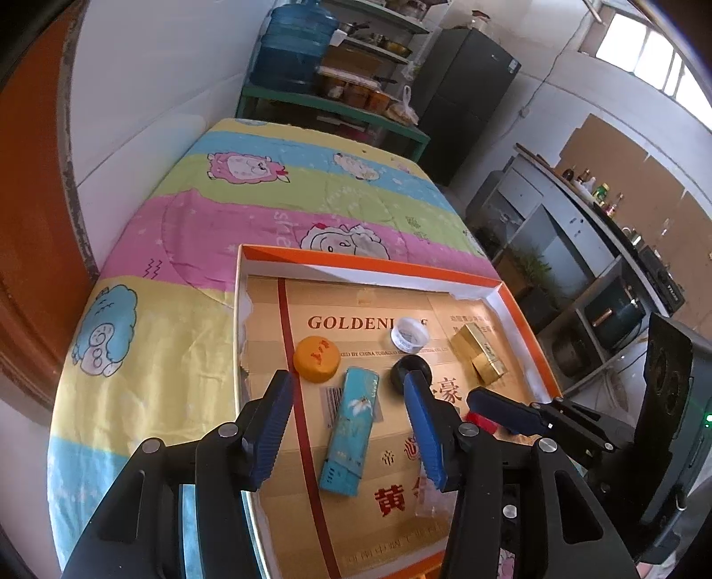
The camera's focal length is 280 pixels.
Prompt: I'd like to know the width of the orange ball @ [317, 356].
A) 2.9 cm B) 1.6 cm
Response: A) 2.9 cm

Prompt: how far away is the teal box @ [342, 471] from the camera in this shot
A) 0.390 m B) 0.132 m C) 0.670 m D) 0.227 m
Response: B) 0.132 m

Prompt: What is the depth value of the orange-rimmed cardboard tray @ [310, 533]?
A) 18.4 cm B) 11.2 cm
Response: B) 11.2 cm

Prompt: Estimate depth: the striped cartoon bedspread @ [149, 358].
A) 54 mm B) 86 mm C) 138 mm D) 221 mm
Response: C) 138 mm

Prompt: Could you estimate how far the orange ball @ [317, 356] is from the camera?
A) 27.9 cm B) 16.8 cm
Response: B) 16.8 cm

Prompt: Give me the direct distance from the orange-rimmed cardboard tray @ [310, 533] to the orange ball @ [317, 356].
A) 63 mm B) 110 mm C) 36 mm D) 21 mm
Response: B) 110 mm

